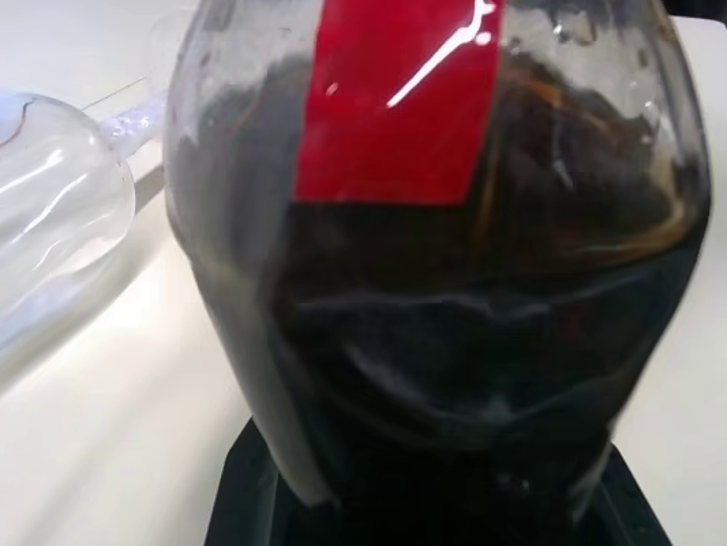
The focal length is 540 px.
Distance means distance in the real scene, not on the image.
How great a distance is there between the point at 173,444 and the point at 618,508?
11.0 cm

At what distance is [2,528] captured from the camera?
120 mm

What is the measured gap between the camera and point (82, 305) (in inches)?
7.07

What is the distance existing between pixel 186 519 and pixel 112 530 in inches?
0.65

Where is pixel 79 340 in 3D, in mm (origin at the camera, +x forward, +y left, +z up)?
(168, 90, -21)

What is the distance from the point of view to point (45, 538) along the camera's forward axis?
0.388 feet

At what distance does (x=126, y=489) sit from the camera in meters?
0.128

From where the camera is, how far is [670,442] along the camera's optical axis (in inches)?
5.61

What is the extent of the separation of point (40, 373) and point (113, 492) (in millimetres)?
51

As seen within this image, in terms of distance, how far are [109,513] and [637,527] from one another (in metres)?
0.113

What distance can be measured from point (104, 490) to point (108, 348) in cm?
5.0

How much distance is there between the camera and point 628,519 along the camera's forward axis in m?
0.064

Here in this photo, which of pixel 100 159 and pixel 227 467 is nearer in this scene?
pixel 227 467

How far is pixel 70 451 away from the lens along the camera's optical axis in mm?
136

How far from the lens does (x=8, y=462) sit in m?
0.133

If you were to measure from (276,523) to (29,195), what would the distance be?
0.482 ft

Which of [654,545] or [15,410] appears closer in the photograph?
[654,545]

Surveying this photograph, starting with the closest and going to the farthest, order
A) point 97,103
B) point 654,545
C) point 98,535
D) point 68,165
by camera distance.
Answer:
point 654,545 → point 98,535 → point 68,165 → point 97,103

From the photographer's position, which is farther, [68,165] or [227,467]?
[68,165]

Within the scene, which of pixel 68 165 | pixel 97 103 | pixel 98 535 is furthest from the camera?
pixel 97 103

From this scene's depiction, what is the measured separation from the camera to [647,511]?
6.7 centimetres

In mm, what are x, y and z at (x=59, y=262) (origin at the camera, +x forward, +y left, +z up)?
(172, 98, 3)

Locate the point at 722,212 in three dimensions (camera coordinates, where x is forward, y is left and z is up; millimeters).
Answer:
(215, -142, 24)
